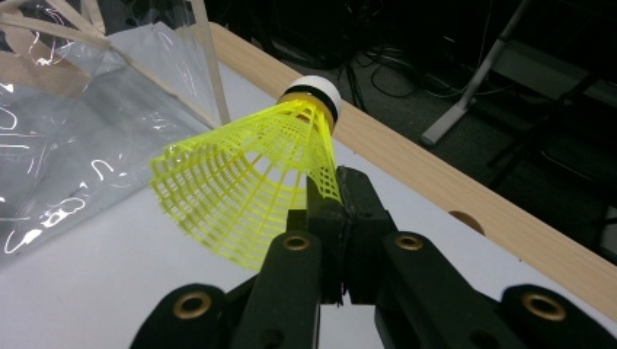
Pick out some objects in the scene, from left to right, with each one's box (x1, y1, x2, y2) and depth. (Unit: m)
- clear plastic bag: [0, 0, 224, 266], 0.362 m
- black cable: [343, 61, 368, 113], 1.575 m
- grey metal table leg: [421, 0, 531, 147], 1.527 m

